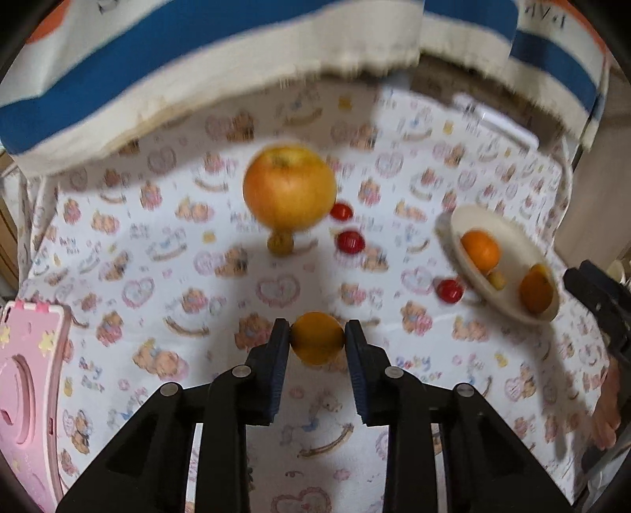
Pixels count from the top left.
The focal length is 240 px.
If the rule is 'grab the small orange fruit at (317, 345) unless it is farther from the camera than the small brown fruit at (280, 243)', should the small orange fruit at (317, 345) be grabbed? yes
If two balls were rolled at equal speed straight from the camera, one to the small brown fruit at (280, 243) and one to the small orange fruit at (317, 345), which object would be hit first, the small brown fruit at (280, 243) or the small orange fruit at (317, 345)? the small orange fruit
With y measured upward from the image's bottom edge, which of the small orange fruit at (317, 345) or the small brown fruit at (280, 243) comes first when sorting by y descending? the small brown fruit
